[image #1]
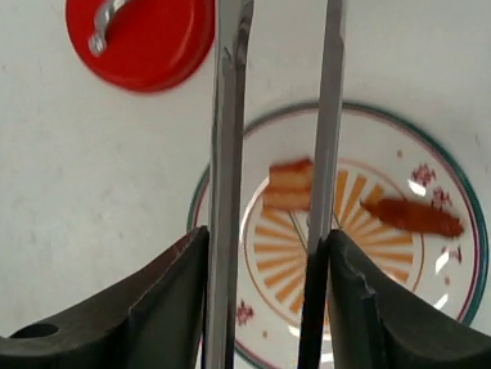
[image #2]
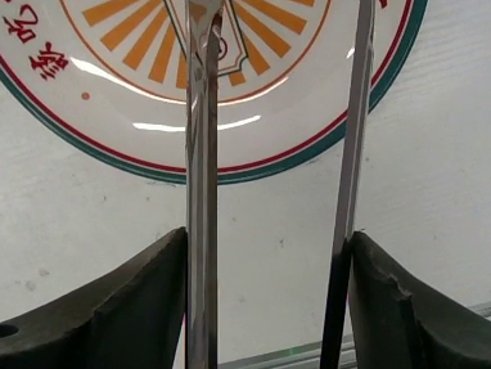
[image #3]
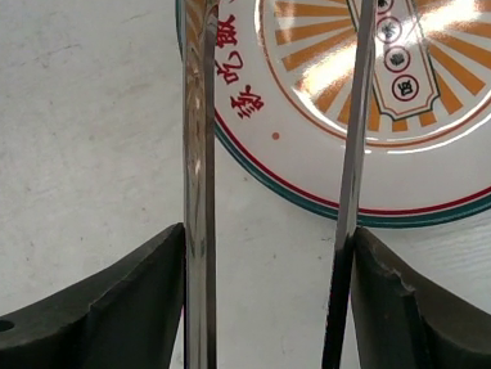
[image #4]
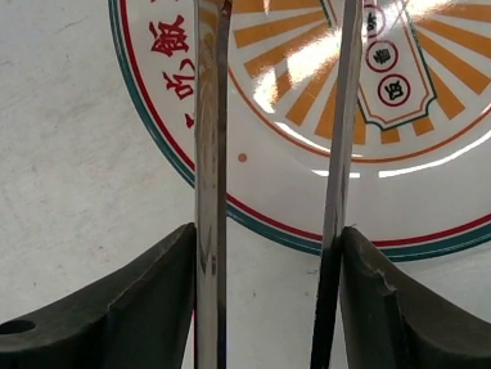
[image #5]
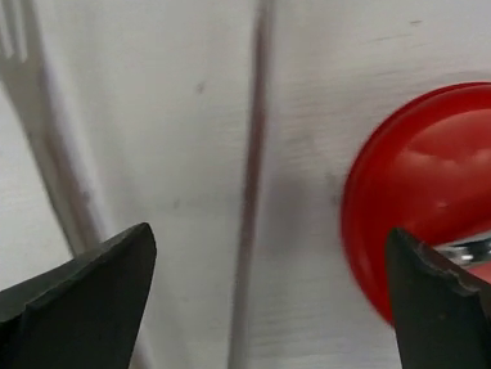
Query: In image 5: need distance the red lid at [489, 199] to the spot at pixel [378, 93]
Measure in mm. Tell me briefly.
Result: 61 millimeters
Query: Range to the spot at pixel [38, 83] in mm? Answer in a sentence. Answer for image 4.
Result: I'd say 244 millimeters.
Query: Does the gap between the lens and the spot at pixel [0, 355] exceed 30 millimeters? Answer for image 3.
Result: Yep
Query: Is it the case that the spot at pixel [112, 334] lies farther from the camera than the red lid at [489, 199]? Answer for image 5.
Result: Nope
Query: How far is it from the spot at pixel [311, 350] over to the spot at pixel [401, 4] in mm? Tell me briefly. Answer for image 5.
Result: Roughly 150 millimeters in a straight line.
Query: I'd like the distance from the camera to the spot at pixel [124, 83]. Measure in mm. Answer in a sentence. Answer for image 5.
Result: I'd say 224 millimeters.
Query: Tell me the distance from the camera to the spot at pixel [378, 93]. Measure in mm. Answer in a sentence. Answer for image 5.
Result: I'd estimate 202 millimeters.
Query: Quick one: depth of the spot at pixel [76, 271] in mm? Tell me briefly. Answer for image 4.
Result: 258 millimeters, roughly.
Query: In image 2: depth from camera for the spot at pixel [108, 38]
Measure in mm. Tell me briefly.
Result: Roughly 241 millimeters from the viewpoint.
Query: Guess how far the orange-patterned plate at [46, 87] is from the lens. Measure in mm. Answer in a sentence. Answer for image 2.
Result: The depth is 243 millimeters.
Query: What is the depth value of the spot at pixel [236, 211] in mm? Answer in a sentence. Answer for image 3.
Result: It's roughly 274 millimeters from the lens.
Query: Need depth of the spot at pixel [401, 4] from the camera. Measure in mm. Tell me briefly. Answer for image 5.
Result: Roughly 197 millimeters.
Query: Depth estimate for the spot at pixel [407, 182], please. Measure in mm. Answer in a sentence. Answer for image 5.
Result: That's 181 millimeters.
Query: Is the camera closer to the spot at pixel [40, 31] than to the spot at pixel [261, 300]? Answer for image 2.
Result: Yep
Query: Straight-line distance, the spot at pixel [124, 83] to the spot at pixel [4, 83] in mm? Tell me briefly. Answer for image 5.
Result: 57 millimeters
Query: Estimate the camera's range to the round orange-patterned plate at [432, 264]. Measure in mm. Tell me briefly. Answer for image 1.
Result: About 325 millimeters from the camera.
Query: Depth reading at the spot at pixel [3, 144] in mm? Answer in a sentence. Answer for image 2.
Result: It's about 281 millimeters away.
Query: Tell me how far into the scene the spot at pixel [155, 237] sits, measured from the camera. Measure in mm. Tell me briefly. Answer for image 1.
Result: 393 millimeters or so.
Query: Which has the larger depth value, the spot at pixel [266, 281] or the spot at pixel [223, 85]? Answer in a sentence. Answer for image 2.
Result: The spot at pixel [266, 281] is more distant.
